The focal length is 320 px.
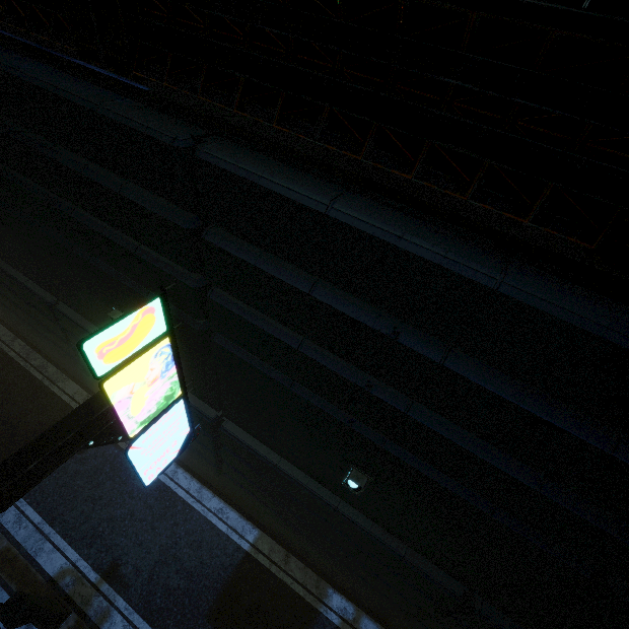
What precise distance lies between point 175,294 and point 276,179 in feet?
9.43

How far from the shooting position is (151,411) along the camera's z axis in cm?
585

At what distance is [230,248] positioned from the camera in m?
3.82

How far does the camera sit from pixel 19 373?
13.7m

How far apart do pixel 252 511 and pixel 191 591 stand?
8.59ft

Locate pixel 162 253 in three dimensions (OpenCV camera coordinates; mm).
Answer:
(-2126, -860, 4580)

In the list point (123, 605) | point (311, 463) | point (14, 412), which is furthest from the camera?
point (14, 412)

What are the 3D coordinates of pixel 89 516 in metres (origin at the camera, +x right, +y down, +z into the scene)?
(-7.36, 6.63, 10.60)

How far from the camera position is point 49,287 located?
350 inches

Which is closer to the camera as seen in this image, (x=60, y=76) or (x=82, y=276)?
(x=60, y=76)

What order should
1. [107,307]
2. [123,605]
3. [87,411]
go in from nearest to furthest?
[107,307]
[87,411]
[123,605]

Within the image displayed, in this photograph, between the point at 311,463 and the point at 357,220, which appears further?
the point at 311,463

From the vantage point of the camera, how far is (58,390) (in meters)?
13.4

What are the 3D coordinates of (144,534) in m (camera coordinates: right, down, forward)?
(-5.53, 7.15, 10.51)

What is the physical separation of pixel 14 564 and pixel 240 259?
41.5 feet

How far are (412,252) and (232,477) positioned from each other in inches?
344

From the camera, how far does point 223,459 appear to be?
8.53 meters

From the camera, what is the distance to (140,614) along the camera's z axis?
9.19m

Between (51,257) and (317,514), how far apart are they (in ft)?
26.5

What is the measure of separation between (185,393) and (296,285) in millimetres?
4268

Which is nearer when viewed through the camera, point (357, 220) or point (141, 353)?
point (357, 220)

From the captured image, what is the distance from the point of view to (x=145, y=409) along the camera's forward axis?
18.6ft

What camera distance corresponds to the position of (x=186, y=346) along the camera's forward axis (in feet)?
21.0
